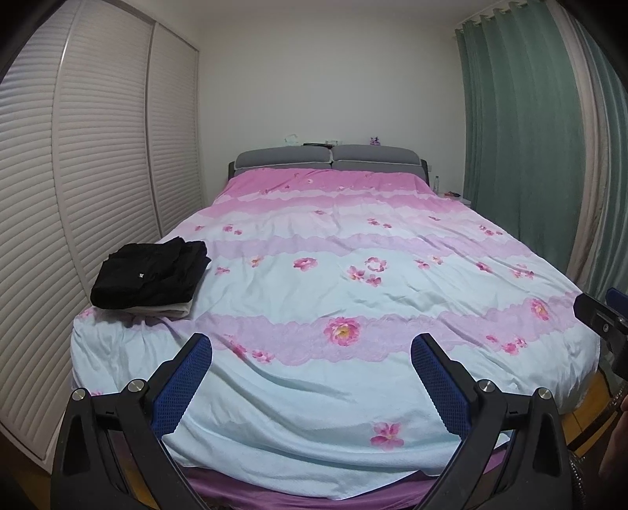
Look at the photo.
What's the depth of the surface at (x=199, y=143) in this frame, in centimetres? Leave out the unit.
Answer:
220.1
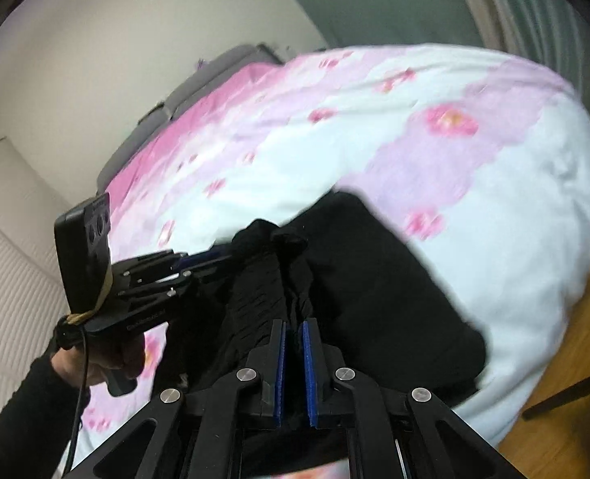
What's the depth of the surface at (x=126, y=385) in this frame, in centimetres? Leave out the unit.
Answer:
19.0
